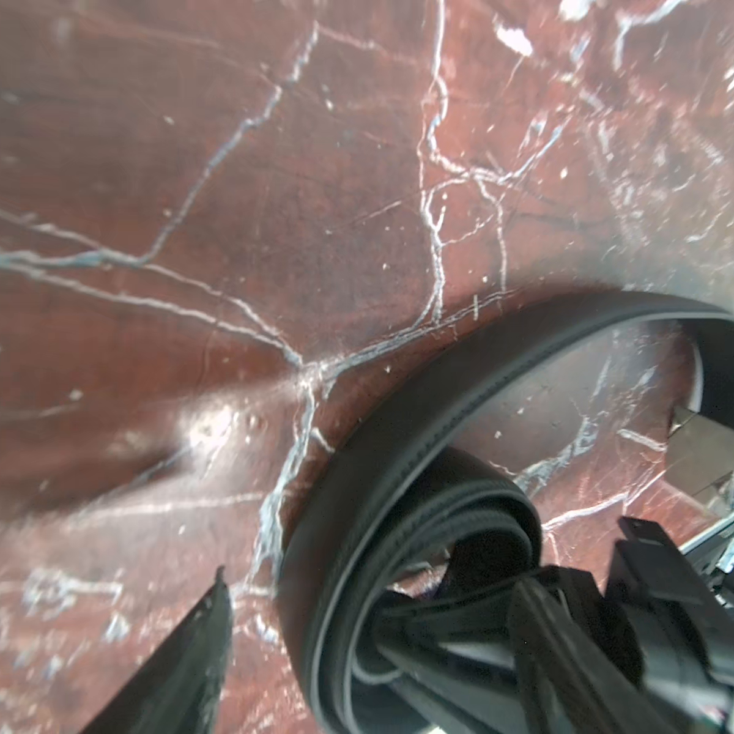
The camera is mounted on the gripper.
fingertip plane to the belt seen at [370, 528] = 2.8 centimeters
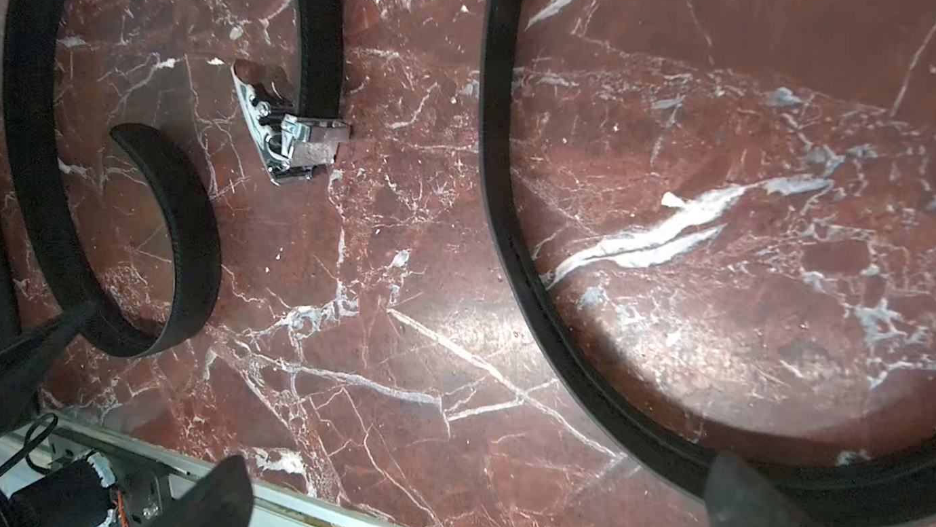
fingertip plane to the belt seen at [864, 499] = 5.2 centimeters
